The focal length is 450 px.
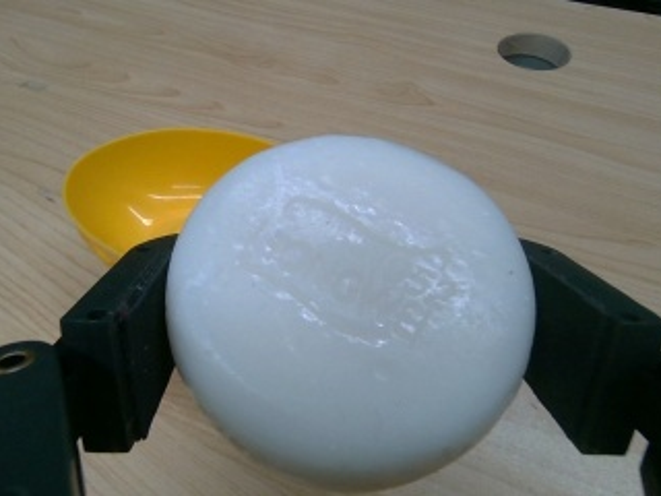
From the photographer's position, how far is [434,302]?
7.4 cm

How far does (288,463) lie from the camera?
6.8 cm

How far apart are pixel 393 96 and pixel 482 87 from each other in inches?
2.38

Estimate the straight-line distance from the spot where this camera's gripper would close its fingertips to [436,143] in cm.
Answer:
18.7

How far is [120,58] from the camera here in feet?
1.117

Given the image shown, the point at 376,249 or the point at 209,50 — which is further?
the point at 209,50

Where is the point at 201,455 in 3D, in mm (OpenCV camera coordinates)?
(-50, 81, 171)

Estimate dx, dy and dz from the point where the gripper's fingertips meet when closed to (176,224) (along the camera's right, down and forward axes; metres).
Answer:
(-0.075, -0.018, 0.097)

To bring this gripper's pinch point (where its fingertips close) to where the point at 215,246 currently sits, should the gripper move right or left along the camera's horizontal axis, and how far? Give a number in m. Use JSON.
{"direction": "left", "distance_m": 0.021}

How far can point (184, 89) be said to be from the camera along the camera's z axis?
12.35 inches

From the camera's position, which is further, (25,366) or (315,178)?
(315,178)

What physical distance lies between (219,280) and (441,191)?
42 millimetres

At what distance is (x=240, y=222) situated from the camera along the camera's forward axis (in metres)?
0.078

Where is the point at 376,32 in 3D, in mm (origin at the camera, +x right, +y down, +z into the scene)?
(36, -169, 353)

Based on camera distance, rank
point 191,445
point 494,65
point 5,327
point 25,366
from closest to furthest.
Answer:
point 25,366, point 191,445, point 5,327, point 494,65

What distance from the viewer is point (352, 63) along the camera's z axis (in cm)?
32.8

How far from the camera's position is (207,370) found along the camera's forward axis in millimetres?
71

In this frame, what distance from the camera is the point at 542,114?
0.953 ft

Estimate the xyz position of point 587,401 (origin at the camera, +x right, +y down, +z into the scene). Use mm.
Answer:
(41, 25, 74)

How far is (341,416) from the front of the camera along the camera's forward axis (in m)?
0.067

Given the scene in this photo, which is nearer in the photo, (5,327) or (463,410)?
(463,410)

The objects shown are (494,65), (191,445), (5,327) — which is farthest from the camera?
(494,65)

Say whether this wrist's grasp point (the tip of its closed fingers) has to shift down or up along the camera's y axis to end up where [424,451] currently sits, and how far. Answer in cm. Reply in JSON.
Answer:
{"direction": "down", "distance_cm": 2.4}

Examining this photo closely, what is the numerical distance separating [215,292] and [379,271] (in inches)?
1.07

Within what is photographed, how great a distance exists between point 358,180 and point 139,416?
0.054 meters

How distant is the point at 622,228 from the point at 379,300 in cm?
21.5

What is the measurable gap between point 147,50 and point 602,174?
32.9 centimetres
